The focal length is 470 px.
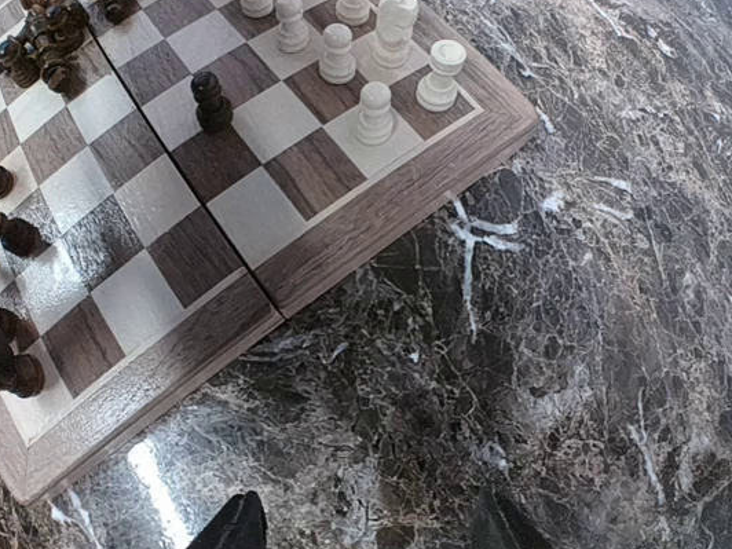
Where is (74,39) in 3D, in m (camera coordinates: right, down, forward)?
(-0.148, -0.120, 0.188)

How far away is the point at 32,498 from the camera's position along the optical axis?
0.477ft

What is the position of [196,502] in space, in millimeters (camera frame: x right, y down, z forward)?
(-71, 95, 173)

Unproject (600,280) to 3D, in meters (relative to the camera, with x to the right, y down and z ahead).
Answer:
(0.112, 0.002, 0.206)

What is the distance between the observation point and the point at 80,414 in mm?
155

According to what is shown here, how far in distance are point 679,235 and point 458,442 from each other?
0.161 meters

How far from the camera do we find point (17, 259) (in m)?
0.168

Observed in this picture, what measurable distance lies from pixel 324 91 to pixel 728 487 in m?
0.288

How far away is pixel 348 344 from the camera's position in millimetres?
193

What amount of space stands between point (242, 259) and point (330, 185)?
0.146 ft

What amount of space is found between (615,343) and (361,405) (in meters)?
0.122

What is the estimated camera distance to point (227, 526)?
79mm

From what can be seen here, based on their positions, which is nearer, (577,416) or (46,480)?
(46,480)

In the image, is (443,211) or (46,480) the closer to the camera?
(46,480)

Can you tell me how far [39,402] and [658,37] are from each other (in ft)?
1.325

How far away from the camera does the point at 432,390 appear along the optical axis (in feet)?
0.625

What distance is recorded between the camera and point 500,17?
9.49 inches

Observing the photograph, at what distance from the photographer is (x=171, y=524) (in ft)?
0.557

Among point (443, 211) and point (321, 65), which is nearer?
point (321, 65)

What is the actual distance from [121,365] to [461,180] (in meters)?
0.154

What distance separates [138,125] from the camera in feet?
0.603
